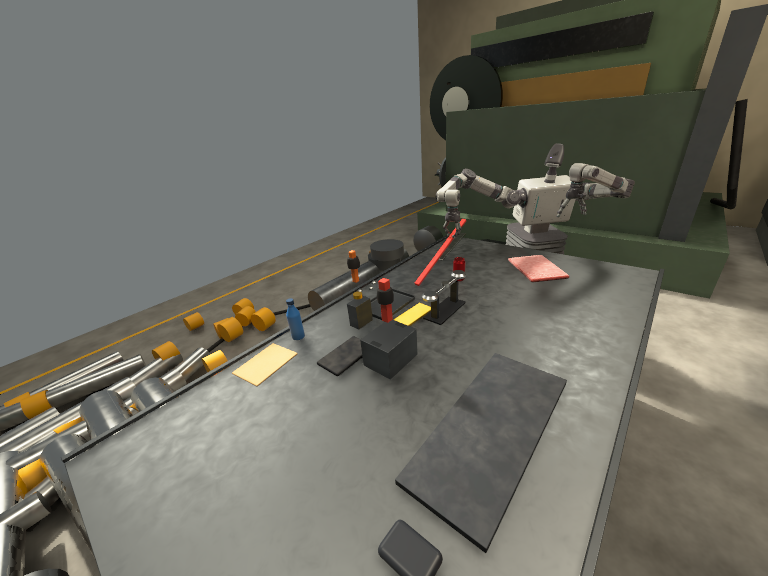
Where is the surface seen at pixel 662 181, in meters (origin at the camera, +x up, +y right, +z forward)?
(0.990, 2.589, 3.062)

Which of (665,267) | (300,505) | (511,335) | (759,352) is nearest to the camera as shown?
(300,505)

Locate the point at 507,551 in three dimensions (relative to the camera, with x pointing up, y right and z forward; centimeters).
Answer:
(-59.1, 27.7, 73.9)

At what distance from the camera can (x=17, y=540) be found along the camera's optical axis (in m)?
1.47

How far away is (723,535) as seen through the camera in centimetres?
143.5

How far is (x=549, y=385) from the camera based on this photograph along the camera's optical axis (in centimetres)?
112.9

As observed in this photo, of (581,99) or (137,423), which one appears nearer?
(137,423)

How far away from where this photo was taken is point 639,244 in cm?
320.6

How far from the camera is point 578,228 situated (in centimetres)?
364.2

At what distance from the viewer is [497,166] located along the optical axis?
13.022ft

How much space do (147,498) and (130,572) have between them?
7.21 inches

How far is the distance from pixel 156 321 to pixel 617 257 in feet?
15.88

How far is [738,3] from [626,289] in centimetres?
477.6

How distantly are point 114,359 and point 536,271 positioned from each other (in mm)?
3299

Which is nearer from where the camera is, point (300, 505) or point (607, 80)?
point (300, 505)

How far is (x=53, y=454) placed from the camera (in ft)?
5.79

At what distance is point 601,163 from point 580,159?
0.648 feet

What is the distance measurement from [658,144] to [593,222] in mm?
855

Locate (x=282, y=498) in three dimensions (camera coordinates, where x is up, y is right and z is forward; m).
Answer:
(-0.565, -0.273, 0.884)

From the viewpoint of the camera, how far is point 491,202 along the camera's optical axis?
419.8 cm

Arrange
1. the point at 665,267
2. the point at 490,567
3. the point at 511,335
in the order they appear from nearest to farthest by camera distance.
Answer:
the point at 490,567, the point at 511,335, the point at 665,267

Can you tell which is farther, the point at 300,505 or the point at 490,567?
the point at 300,505

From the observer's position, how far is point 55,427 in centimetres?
204.7
